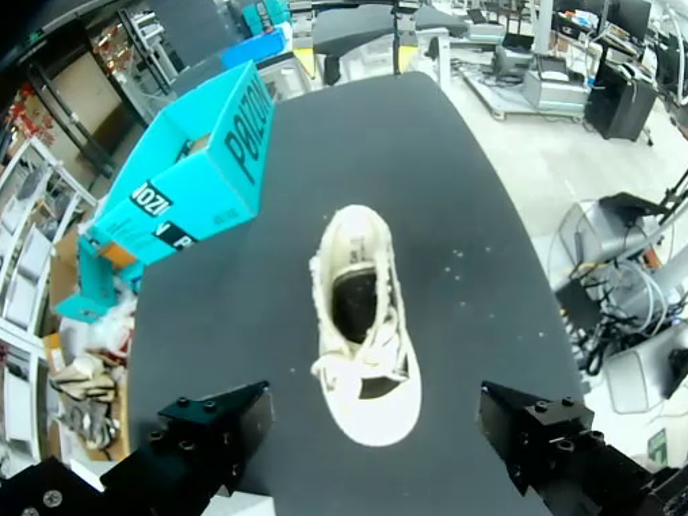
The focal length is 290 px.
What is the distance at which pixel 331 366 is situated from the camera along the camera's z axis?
0.228 m

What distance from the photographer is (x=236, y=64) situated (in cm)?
112.7

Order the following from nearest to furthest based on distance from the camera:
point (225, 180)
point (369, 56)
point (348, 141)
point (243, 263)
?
point (225, 180) < point (243, 263) < point (348, 141) < point (369, 56)

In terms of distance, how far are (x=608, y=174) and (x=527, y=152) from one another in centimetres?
58.8

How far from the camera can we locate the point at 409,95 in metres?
0.549

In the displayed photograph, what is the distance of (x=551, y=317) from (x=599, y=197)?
147.0 centimetres

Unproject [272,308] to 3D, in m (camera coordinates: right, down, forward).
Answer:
(-0.094, 0.064, 0.365)

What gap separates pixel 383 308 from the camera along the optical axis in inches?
9.02

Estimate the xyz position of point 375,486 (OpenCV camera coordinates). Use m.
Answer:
(0.027, 0.235, 0.226)

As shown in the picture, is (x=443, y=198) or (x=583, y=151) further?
(x=583, y=151)

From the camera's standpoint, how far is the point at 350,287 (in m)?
0.267

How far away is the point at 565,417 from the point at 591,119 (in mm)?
2381

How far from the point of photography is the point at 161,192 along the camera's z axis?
1.189 ft

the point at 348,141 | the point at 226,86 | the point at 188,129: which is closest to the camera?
the point at 348,141

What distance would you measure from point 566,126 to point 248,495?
7.731 feet

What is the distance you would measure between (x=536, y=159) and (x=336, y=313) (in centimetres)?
162.5

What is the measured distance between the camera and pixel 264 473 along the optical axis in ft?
0.848

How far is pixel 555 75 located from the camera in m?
1.178

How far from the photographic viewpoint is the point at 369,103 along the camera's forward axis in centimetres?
56.1

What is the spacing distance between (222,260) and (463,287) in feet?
1.172

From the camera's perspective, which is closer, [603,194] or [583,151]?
[603,194]

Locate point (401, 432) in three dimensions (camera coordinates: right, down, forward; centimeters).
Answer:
(4.9, 15.6, 21.8)

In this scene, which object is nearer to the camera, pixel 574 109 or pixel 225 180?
pixel 225 180
